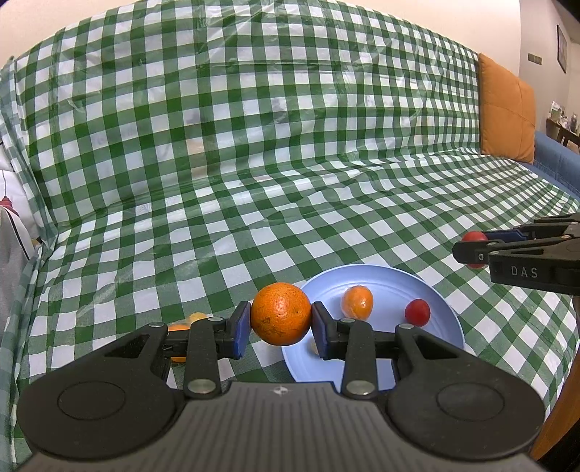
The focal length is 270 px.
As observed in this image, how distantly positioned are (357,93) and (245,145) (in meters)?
0.310

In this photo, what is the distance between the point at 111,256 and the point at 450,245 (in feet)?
1.841

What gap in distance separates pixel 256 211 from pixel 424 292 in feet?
0.972

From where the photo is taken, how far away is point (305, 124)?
560 millimetres

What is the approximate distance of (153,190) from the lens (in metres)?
0.483

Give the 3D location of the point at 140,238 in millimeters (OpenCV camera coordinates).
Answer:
(-236, -6, 404)

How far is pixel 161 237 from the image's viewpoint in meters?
0.405

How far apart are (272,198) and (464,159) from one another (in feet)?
2.178

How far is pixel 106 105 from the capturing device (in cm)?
37.0

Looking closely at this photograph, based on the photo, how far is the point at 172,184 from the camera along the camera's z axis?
19.55 inches

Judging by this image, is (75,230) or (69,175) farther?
(75,230)

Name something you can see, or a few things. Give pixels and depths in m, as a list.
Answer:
- orange [281, 314]: 0.139 m
- plate [446, 316]: 0.264 m

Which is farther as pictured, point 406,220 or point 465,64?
point 465,64

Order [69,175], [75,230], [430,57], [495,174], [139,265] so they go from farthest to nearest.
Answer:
1. [495,174]
2. [430,57]
3. [75,230]
4. [69,175]
5. [139,265]

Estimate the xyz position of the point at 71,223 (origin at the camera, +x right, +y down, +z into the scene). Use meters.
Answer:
(-0.429, -0.038, 0.420)

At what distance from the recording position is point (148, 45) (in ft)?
1.191

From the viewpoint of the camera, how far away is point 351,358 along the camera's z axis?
0.241ft

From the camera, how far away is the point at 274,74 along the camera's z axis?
490 millimetres
